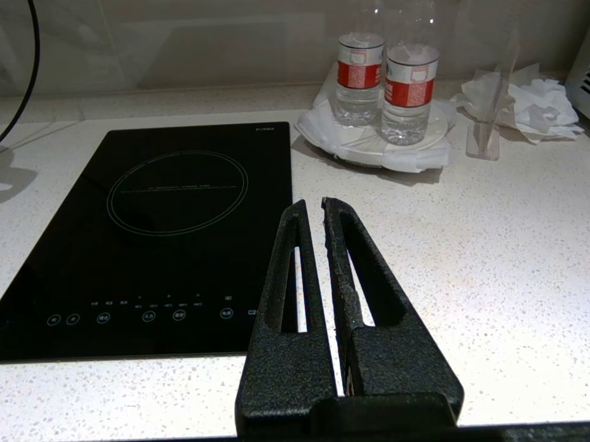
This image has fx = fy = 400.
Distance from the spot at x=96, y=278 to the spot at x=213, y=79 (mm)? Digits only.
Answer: 411
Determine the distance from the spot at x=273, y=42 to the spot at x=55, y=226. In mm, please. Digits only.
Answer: 429
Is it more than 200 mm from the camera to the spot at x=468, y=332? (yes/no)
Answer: Yes.
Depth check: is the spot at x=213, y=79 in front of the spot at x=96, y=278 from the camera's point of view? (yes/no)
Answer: No.
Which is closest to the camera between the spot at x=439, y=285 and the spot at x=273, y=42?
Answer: spot at x=439, y=285
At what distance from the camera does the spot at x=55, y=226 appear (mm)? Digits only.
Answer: 486
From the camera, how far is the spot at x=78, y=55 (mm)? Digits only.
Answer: 648
